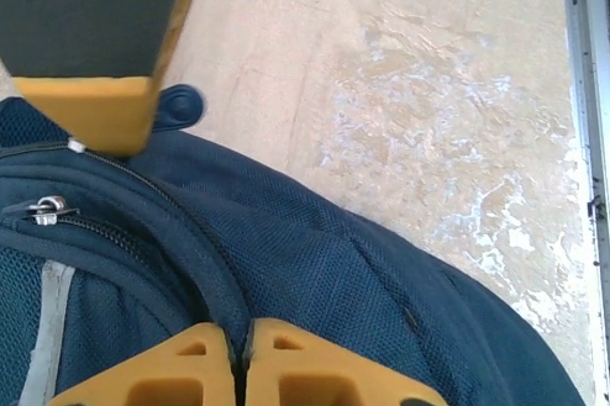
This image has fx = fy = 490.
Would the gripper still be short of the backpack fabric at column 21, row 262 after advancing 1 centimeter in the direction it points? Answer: Yes.
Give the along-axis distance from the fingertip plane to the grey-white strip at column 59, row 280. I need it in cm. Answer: 1.9 centimeters.
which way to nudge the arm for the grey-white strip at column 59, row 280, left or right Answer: Left.
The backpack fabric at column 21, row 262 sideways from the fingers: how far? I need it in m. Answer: Left: 0.052 meters.
